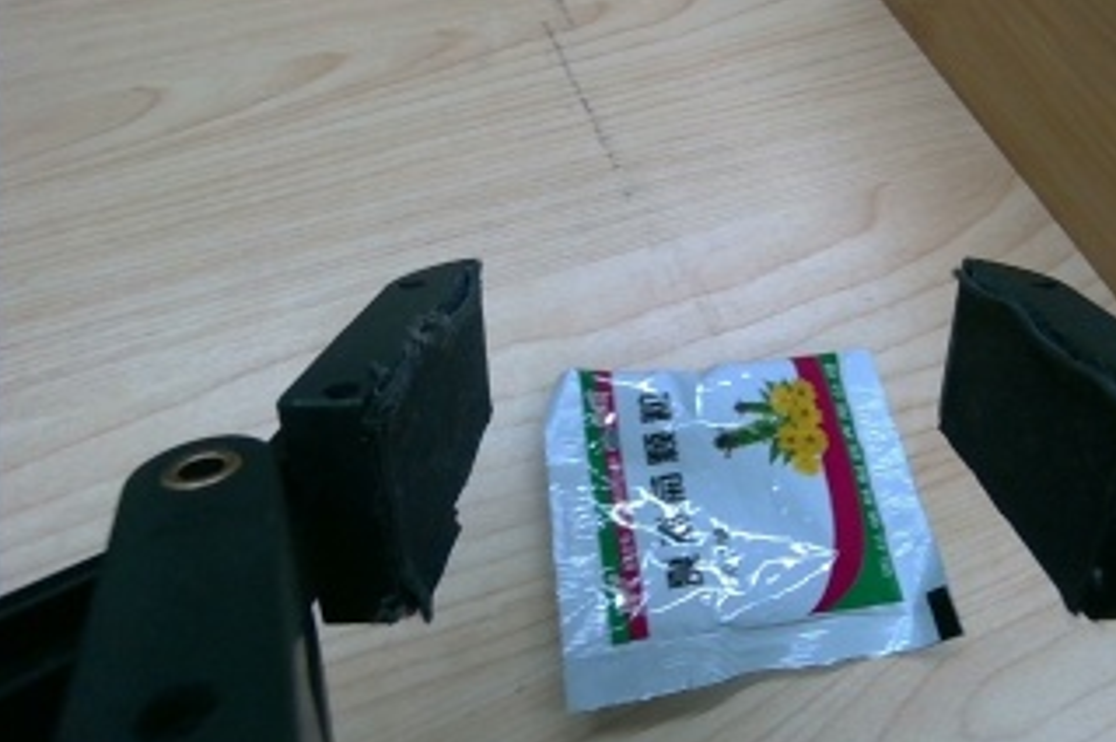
- Quick check: width of the foil tea sachet?
A. 3.4 cm
B. 8.0 cm
C. 5.3 cm
D. 12.3 cm
- B.
- Find the real distance, not the image one, between the foil tea sachet @ (739, 519) and the desk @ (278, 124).
A. 8.3 cm
B. 32.3 cm
C. 16.4 cm
- C.
- Which lies at a shorter distance from the camera: the foil tea sachet or the desk?
A. the desk
B. the foil tea sachet
- B.
